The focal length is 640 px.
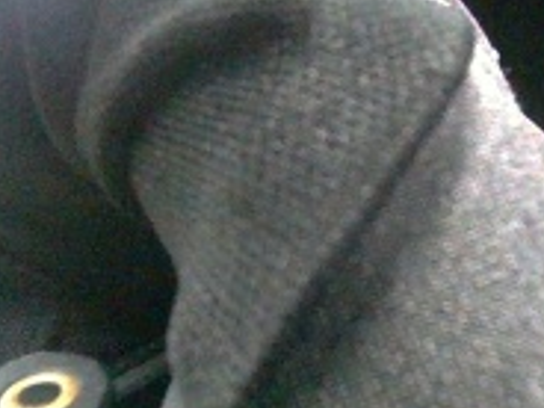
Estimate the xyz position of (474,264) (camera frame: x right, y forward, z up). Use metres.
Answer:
(0.019, 0.059, -0.006)

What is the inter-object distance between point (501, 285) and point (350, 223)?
0.015 metres

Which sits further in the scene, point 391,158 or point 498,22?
point 498,22

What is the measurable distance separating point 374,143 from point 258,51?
0.016m

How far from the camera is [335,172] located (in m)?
0.062

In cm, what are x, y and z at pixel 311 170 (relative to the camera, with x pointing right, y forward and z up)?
(0.4, 6.3, 0.3)

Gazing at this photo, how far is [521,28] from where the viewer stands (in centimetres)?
125.1

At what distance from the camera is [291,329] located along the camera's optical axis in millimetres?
61

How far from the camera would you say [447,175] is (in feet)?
0.203

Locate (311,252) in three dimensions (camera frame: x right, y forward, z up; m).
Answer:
(0.004, 0.061, -0.005)

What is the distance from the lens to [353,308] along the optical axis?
6.1 centimetres

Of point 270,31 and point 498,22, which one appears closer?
point 270,31

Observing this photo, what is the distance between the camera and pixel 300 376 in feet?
0.203

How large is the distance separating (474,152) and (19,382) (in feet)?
0.187

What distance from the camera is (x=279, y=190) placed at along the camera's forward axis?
65 millimetres

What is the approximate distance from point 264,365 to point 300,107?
0.025m

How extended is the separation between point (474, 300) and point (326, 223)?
0.051ft

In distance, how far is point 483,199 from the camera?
2.42 inches

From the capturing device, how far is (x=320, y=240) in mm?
61
